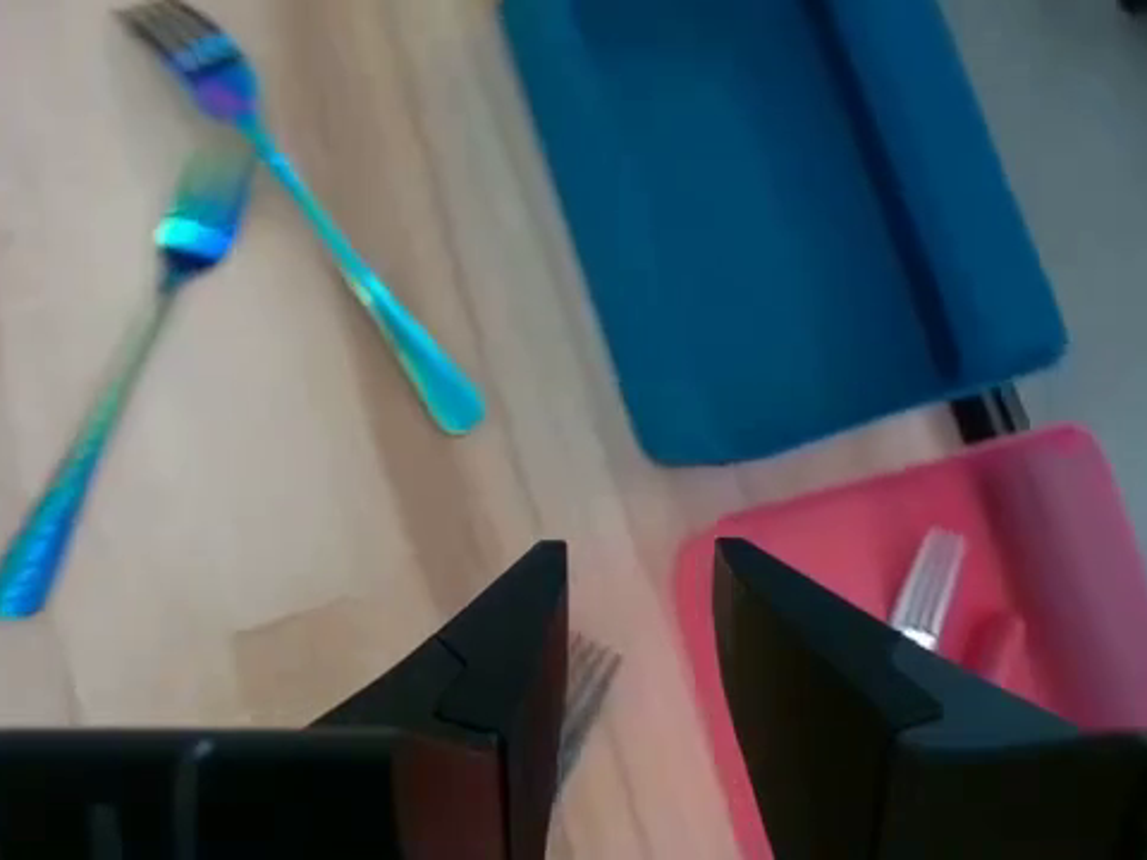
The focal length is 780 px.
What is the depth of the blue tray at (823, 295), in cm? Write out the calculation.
Physical size: about 19.0 cm
Edge pixels: (576, 249), (980, 117)
Apparent size = sqrt((980 - 576)^2 + (249 - 117)^2) = 425 px
Distance = focal length * physical size / apparent size = 780 * 19.0 / 425 = 34.9 cm
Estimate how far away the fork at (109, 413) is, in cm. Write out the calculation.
Physical size: about 18.2 cm
Edge pixels: (14, 616), (239, 139)
Apparent size = sqrt((239 - 14)^2 + (616 - 139)^2) = 527 px
Distance = focal length * physical size / apparent size = 780 * 18.2 / 527 = 26.9 cm
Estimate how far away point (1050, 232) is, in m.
1.698
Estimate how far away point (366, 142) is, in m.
0.310
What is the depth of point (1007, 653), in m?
0.351
